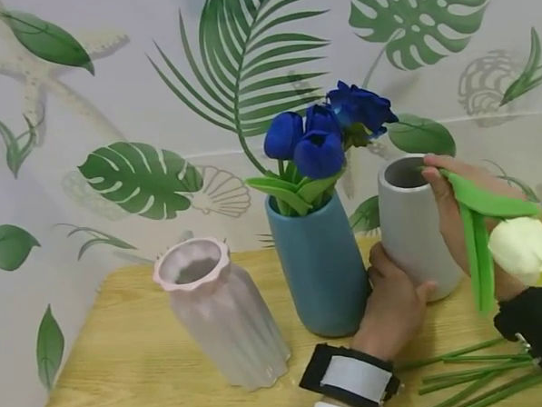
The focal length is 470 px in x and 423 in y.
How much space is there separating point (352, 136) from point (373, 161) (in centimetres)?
15.2

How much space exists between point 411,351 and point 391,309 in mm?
103

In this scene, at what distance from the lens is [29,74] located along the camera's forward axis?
21.03 inches

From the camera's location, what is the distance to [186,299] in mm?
435

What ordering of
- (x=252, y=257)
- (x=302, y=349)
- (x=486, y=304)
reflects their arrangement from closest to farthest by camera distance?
(x=486, y=304) < (x=302, y=349) < (x=252, y=257)

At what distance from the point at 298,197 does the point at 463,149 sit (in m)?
0.272

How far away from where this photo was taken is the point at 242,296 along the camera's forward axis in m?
0.448

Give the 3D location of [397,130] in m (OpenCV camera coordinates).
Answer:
(0.148, -0.096, 0.541)

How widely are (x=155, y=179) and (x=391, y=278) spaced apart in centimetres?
32.9

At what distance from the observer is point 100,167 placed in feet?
2.043

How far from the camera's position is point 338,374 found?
43.0 centimetres

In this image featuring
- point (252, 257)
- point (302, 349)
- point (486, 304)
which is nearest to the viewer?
point (486, 304)

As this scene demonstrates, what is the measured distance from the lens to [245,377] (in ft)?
1.691

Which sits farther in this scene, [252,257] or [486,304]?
[252,257]

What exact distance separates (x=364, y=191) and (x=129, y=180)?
301 millimetres

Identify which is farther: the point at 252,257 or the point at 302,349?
the point at 252,257

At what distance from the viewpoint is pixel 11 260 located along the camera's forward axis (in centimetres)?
58.0

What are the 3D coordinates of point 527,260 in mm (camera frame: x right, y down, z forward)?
(120, 30, 205)

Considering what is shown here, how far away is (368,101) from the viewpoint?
40.0 cm

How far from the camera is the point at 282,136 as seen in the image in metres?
0.378

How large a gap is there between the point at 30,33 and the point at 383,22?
0.340 metres

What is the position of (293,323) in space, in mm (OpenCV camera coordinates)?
(29, 173, 607)

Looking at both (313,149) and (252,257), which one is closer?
(313,149)
